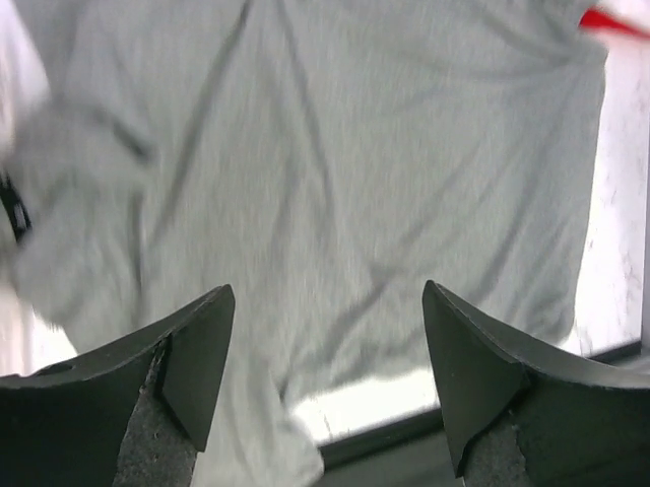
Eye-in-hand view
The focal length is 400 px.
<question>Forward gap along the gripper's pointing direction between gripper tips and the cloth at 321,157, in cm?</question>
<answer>23.2</answer>
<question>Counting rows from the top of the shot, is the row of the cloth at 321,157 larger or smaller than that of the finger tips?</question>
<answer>smaller</answer>
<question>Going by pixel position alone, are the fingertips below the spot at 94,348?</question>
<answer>no</answer>
